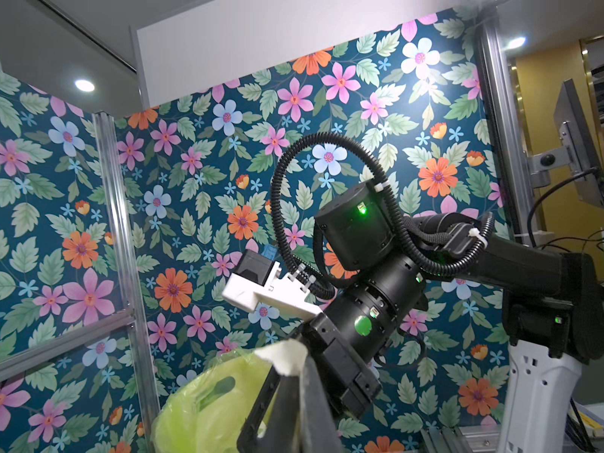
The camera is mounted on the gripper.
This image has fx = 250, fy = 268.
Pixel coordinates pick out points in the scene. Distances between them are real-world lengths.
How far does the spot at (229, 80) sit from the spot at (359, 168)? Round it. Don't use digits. Forty-eight centimetres.
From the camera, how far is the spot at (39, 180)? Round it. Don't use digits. Fifty-seven centimetres.
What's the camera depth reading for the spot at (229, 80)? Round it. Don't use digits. Seventy-eight centimetres.
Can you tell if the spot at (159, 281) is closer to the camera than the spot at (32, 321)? No.
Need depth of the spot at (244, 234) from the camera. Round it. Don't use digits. Sixty-nine centimetres.
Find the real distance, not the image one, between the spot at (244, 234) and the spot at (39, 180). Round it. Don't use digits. Forty-six centimetres.
